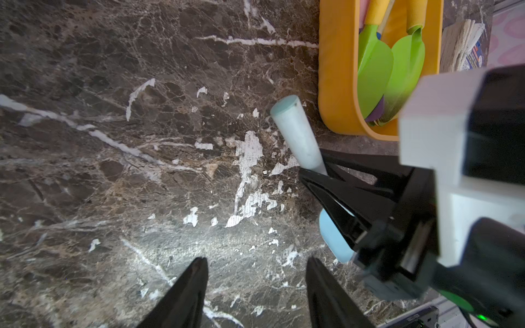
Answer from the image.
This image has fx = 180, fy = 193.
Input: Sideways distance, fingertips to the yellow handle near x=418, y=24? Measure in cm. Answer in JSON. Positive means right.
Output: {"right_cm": 19.7}
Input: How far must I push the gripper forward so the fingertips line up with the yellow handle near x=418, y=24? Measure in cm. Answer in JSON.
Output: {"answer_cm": 20.7}
